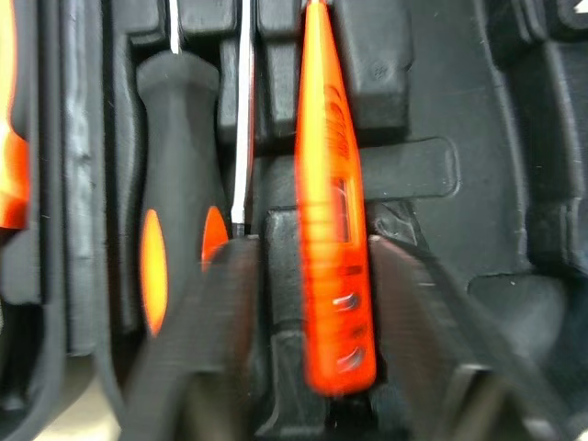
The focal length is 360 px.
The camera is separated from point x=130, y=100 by 103 mm.
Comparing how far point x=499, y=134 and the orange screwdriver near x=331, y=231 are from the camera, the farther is point x=499, y=134.
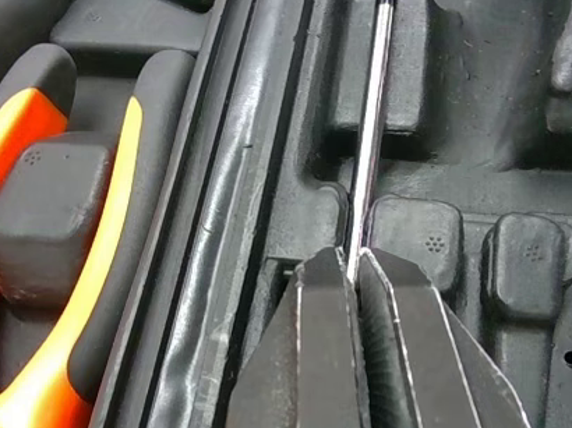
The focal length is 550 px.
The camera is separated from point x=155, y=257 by 105 mm.
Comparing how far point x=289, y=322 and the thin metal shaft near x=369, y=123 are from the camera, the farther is the thin metal shaft near x=369, y=123.
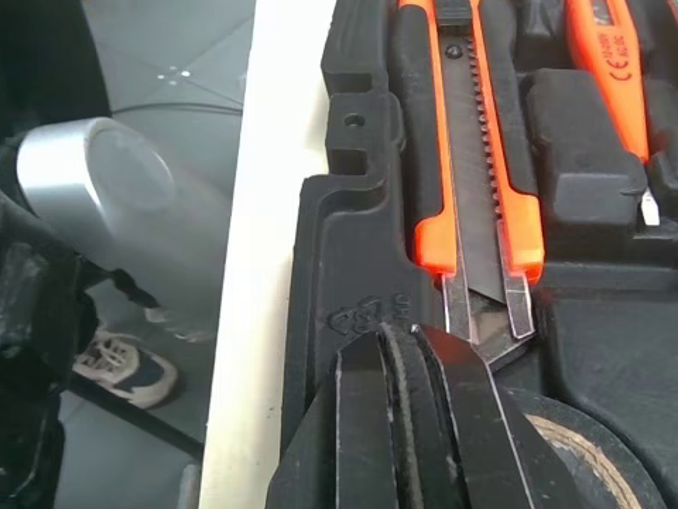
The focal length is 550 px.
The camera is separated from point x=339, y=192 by 123 mm.
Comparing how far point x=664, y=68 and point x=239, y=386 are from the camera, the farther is point x=664, y=68.
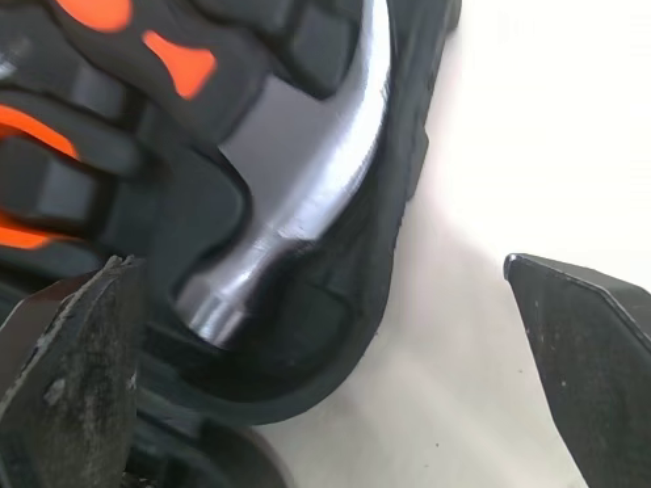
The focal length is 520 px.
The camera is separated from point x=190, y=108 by 128 mm.
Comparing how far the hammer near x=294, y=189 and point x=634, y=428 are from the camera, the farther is the hammer near x=294, y=189.
